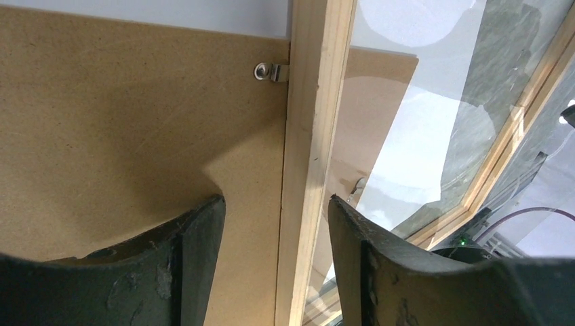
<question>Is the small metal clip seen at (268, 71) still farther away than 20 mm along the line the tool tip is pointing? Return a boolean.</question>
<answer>True</answer>
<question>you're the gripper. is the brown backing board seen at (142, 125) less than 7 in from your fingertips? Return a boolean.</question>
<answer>True</answer>
